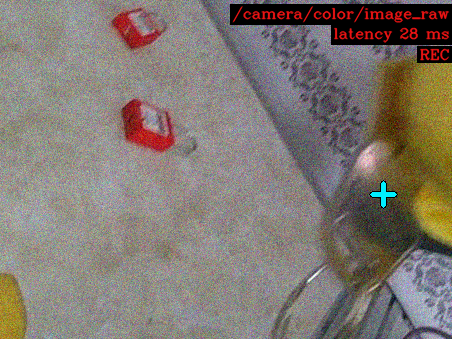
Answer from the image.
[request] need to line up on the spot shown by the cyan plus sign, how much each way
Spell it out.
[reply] right by one inch; up by zero inches
